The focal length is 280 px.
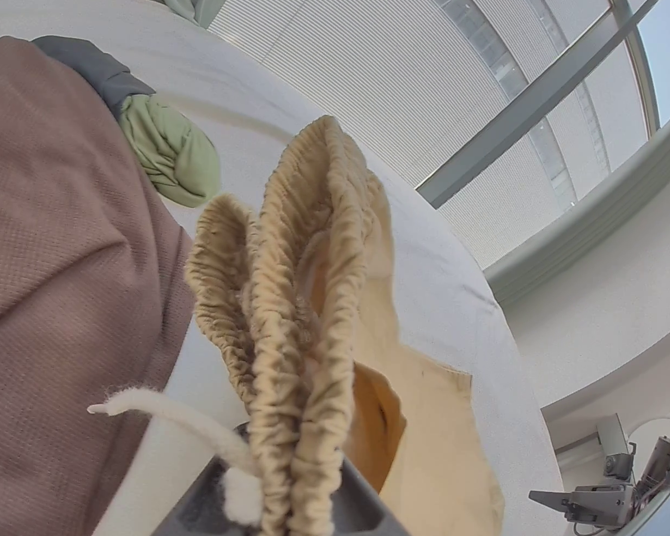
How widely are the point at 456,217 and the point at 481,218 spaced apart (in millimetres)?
166

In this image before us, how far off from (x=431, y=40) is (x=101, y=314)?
4.710 feet

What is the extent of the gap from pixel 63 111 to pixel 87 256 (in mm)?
119

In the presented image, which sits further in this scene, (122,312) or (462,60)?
(462,60)

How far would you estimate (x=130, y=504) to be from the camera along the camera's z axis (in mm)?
87

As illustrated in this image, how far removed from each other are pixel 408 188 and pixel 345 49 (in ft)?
2.09

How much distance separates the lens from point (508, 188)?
146.4 cm

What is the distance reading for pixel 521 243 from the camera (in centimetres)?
173.0

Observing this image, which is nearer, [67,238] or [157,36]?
[67,238]

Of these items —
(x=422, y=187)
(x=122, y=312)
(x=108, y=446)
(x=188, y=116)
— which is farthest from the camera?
(x=422, y=187)

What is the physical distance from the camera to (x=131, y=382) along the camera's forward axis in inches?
4.49

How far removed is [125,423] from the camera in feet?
0.34

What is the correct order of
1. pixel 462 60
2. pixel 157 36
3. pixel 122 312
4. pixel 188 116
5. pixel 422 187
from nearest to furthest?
pixel 122 312
pixel 188 116
pixel 157 36
pixel 462 60
pixel 422 187

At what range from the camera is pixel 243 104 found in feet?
1.53

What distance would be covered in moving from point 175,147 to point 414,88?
1.28m

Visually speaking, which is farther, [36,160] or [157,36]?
[157,36]

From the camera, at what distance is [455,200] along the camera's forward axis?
4.917ft

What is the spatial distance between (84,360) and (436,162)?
161.8 cm

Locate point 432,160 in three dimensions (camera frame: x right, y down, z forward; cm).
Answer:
(52.5, -55.8, 143.8)

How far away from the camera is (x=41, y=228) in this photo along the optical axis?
0.09 m

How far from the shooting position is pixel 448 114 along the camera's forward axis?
1.26 metres

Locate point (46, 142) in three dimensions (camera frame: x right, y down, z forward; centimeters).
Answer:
(-16.6, -7.9, 10.4)

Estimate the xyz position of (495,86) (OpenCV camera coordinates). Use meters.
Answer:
(0.812, -0.859, 1.176)
